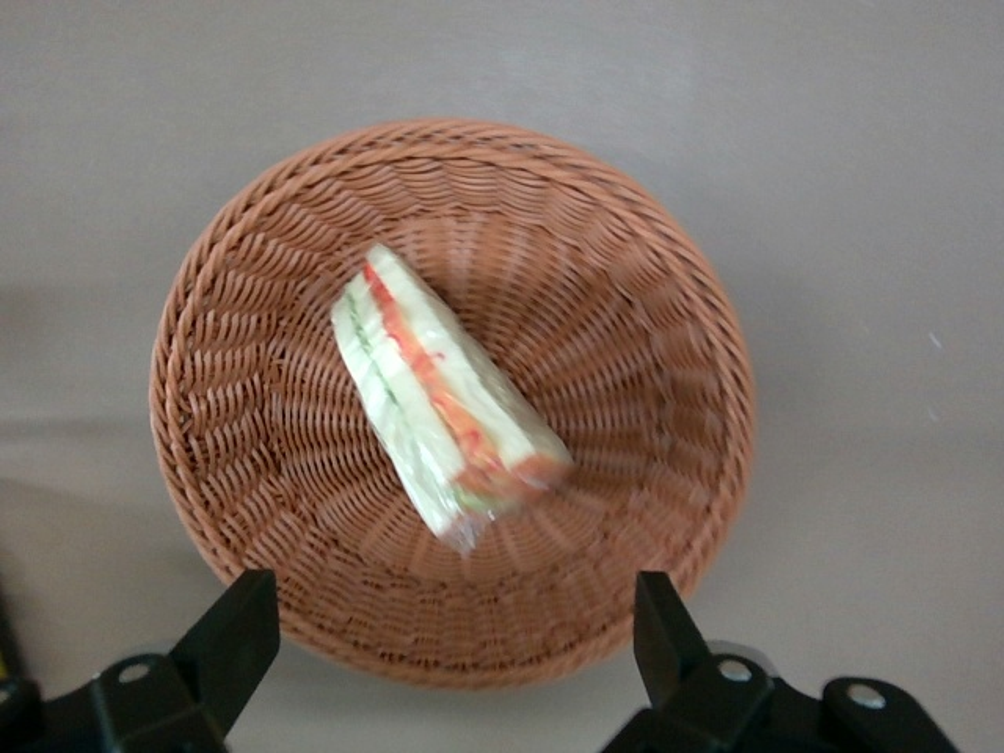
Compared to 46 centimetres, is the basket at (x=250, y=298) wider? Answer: nope
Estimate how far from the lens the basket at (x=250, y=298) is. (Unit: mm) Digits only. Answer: 302
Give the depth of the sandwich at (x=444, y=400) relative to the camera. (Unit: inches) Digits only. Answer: 9.4
